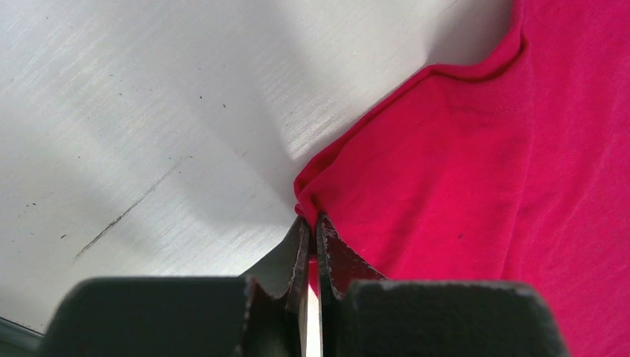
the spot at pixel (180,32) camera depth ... 107 mm
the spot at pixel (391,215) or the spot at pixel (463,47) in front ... the spot at pixel (463,47)
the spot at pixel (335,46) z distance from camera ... 121 mm
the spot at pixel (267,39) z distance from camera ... 114 mm
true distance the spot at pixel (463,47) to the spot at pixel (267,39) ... 81 mm
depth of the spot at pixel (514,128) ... 142 mm
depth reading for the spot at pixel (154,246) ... 142 mm
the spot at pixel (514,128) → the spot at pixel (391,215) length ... 66 mm
